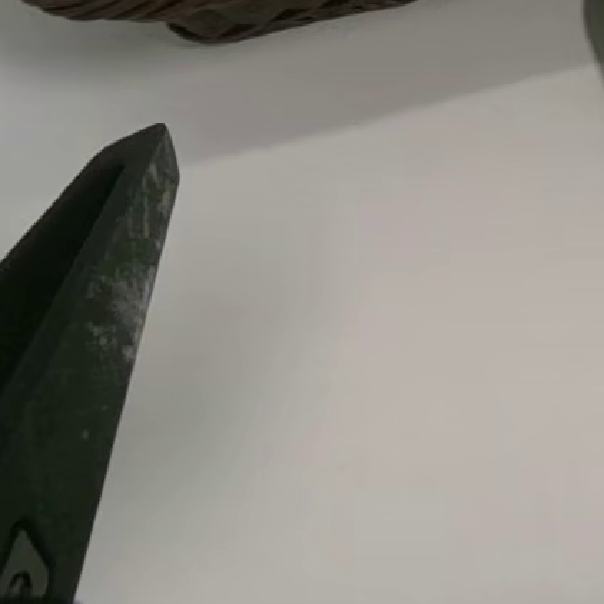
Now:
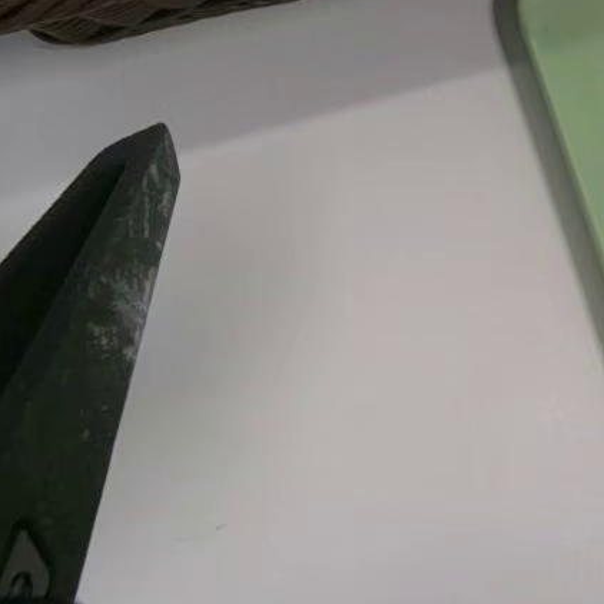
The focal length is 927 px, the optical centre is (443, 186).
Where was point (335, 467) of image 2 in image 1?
[443, 422]
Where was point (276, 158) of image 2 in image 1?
[388, 144]
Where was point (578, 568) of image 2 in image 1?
out of view
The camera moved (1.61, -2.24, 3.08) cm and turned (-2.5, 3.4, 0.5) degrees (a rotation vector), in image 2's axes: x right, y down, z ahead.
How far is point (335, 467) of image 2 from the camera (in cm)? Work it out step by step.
Same point in image 1: (443, 422)
Lens distortion: small
Without the rotation = (443, 422) rotated by (2.5, -3.4, -0.5) degrees = (390, 380)
Shift in y = 380 - 467 = -87 px
Pixels from centre = 380 - 186 = 194 px
Depth = (focal length · move down - pixels from centre · move ahead) / shift = (927 · (-2.24) - 194 · 3.08) / (-87) = (-2076.48 - 597.52) / (-87) = -2674 / (-87) = 30.7 cm
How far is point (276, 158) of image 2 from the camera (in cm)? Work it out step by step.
Same point in image 1: (388, 144)
Lens distortion: small
Without the rotation = (388, 144) rotated by (2.5, -3.4, -0.5) degrees = (332, 104)
Shift in x = 332 - 276 = 56 px
Pixels from centre = 332 - 443 = -111 px
Depth = (focal length · move right - pixels from centre · move ahead) / shift = (927 · 1.61 - (-111) · 3.08) / 56 = (1492.47 - (-341.88)) / 56 = 1834.35 / 56 = 32.8 cm
